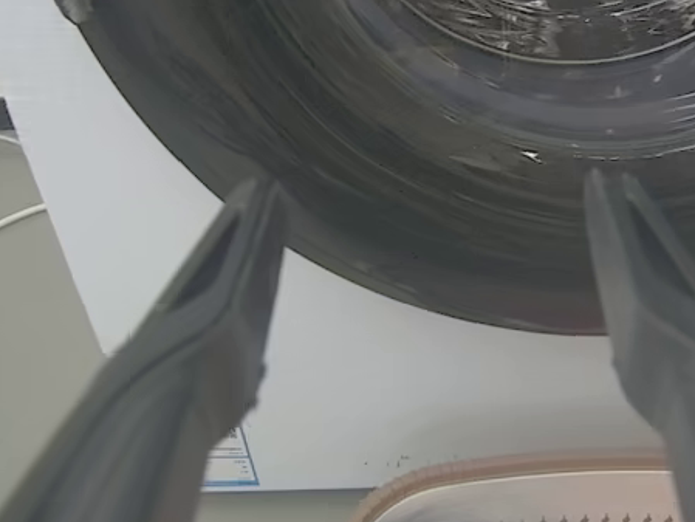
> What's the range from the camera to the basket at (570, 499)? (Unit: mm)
around 465 mm
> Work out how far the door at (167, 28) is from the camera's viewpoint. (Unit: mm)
around 328 mm
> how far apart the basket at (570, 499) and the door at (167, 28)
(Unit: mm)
around 348 mm
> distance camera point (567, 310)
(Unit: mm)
around 394 mm
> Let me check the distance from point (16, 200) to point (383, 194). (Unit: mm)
around 763 mm
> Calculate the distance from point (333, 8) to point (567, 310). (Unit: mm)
around 195 mm
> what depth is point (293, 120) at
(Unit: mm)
around 356 mm
